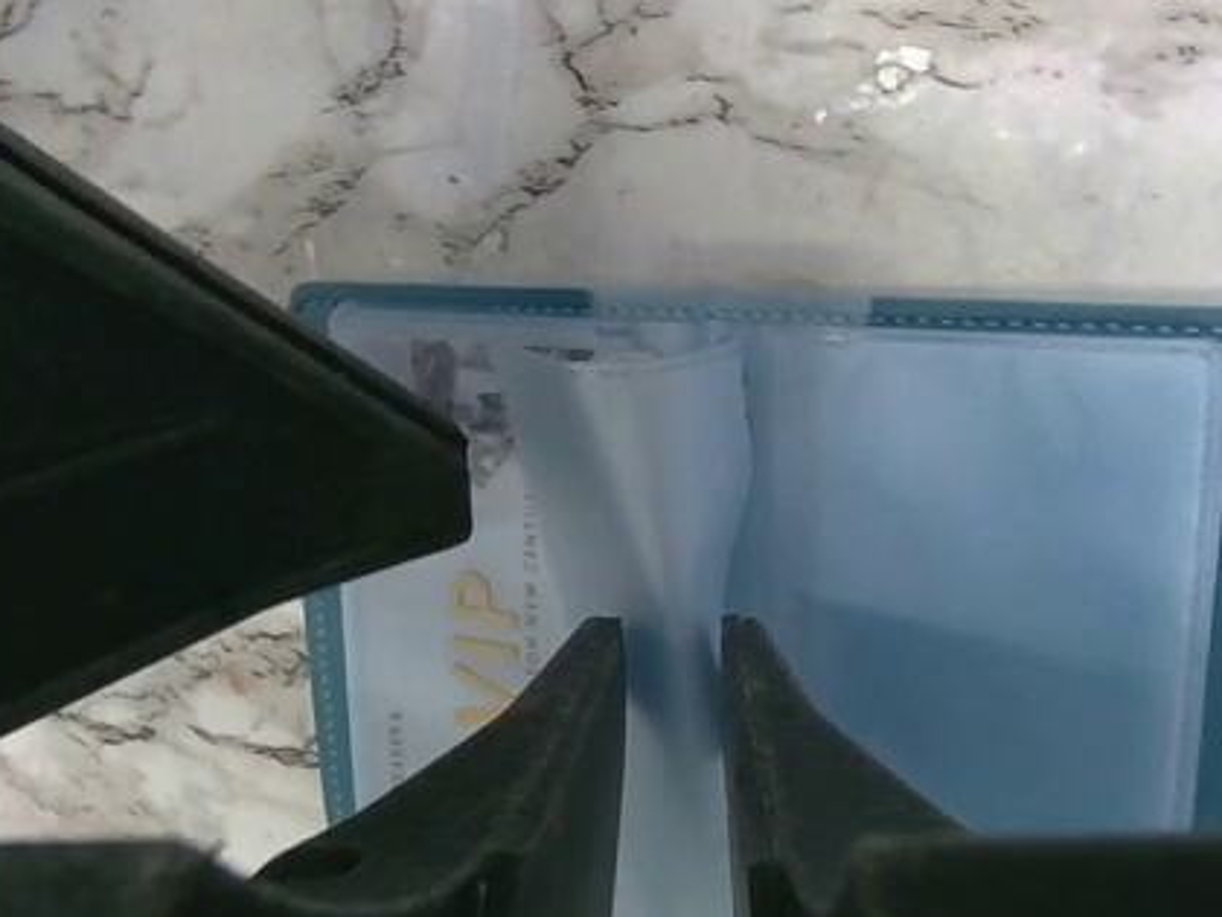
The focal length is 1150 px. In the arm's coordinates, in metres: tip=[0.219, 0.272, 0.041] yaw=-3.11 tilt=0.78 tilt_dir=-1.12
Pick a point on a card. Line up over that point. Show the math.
Card: at (426, 668)
Where the gripper would land: (713, 617)
Gap right in the picture ≈ -0.055 m
Gap up in the picture ≈ -0.016 m
Picture right, in the arm's axes = (cos(yaw), sin(yaw)) = (cos(-3.11), sin(-3.11)) = (-1.000, -0.032)
Picture up, in the arm's axes = (-sin(yaw), cos(yaw)) = (0.032, -1.000)
Move = gap right × picture right + gap up × picture up = -0.055 × (-1.000, -0.032) + (-0.016) × (0.032, -1.000) = (0.054, 0.018) m
Target = tip + move = (0.219, 0.272) + (0.054, 0.018) = (0.273, 0.290) m
Distance to move = √(0.054² + 0.018²) = 0.057 m
Lined up before moving (within 0.02 m)? 0.057 ≥ 0.02, so no
